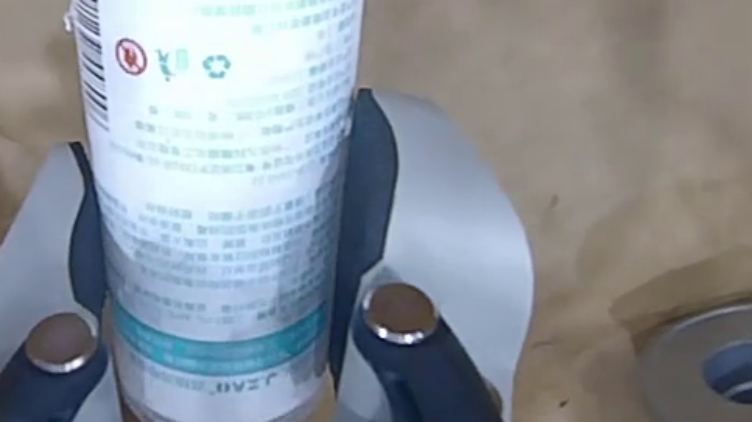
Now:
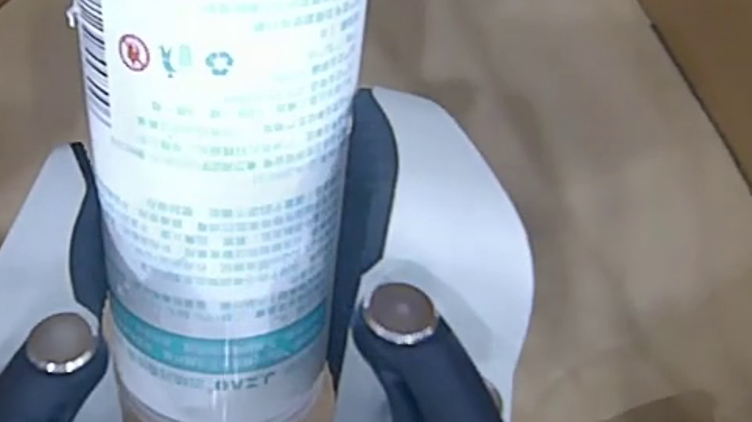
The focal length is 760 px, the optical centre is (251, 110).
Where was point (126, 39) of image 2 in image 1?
moved
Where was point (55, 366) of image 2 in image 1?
on the gripper
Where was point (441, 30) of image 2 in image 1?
out of view
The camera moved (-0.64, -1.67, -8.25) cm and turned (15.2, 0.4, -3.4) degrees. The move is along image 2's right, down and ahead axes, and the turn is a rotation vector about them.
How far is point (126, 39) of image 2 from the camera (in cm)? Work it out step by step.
In image 1: it moved, so can't triangulate
Depth ≈ 8.9 cm
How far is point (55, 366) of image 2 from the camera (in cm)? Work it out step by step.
In image 1: it moves with the camera, so can't triangulate
Depth ≈ 8.3 cm
